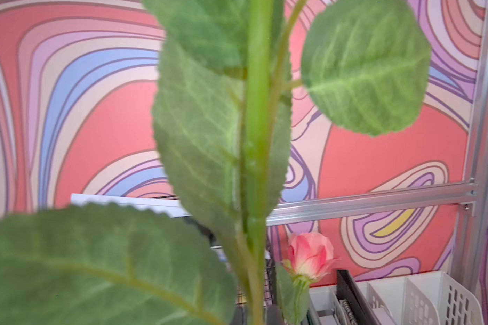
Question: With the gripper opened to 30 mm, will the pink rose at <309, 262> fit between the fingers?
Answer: no

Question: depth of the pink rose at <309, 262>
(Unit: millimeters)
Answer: roughly 314 mm

